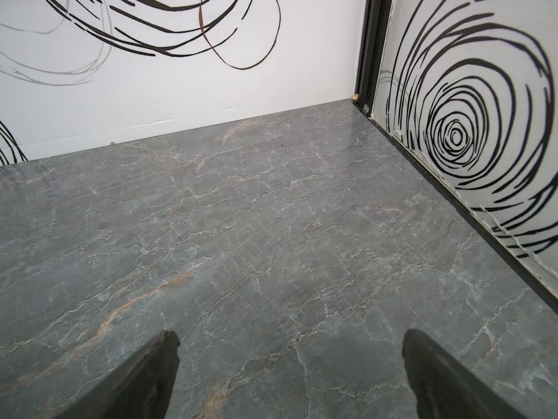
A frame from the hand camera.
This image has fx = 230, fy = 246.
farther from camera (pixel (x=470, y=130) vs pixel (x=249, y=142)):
Pixel (x=249, y=142).
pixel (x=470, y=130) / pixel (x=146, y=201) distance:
0.40 m.
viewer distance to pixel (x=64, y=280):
0.23 m.
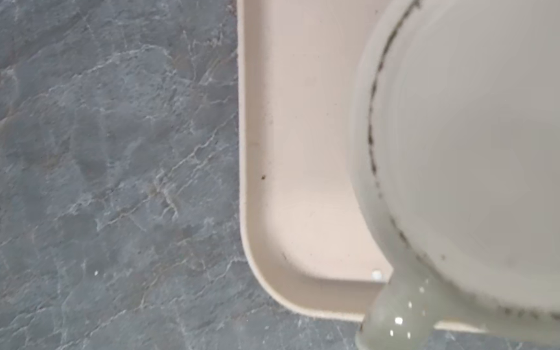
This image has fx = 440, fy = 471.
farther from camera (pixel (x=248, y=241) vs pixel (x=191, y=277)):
Pixel (x=191, y=277).
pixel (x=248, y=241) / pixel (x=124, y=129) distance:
0.09 m.
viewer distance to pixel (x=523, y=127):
0.08 m.
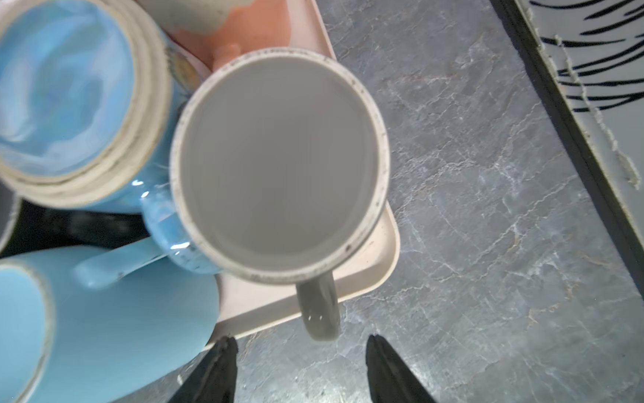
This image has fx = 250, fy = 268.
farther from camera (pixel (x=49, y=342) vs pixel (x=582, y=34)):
Pixel (x=582, y=34).
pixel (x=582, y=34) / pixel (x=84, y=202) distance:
0.35 m.
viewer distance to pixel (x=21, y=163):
0.08 m.
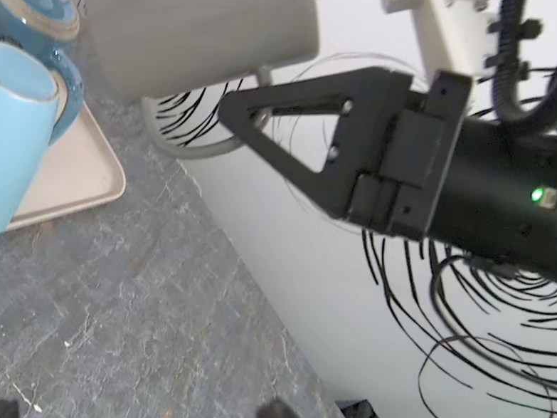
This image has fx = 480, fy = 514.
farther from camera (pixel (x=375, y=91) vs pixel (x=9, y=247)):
Pixel (x=9, y=247).
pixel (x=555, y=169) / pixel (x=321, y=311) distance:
0.45 m.
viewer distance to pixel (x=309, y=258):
0.64 m.
